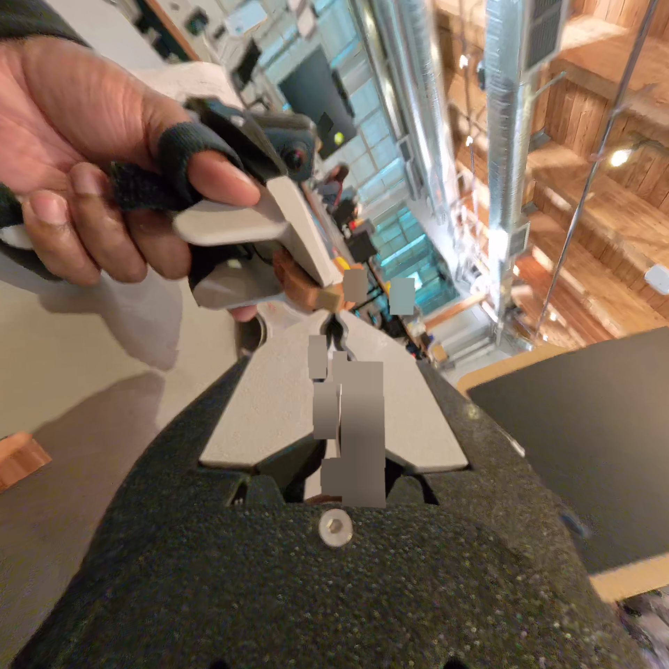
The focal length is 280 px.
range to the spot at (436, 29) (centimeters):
386.8
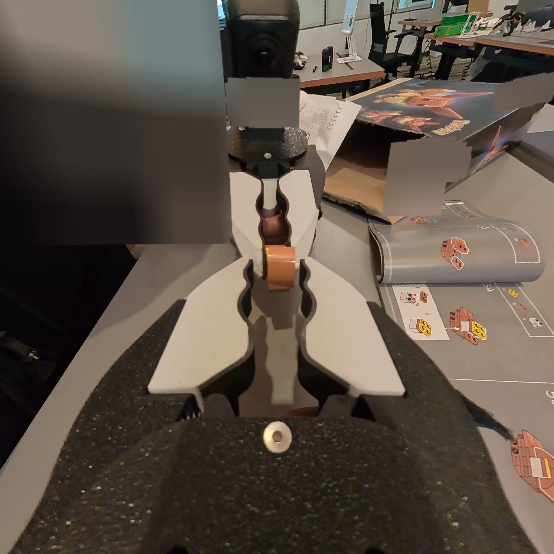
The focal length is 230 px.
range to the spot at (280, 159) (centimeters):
19.3
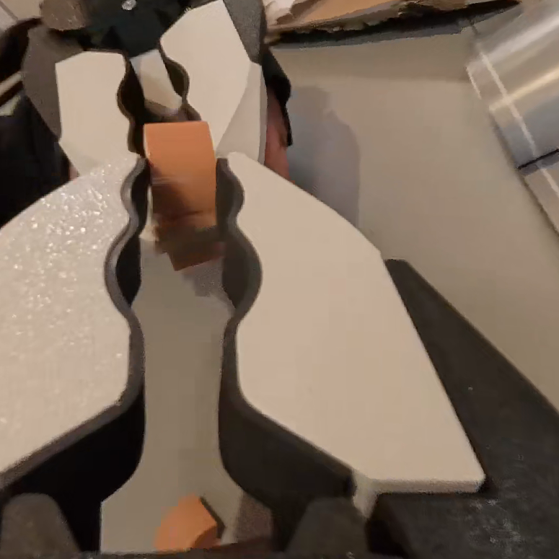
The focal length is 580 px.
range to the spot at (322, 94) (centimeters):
32.0
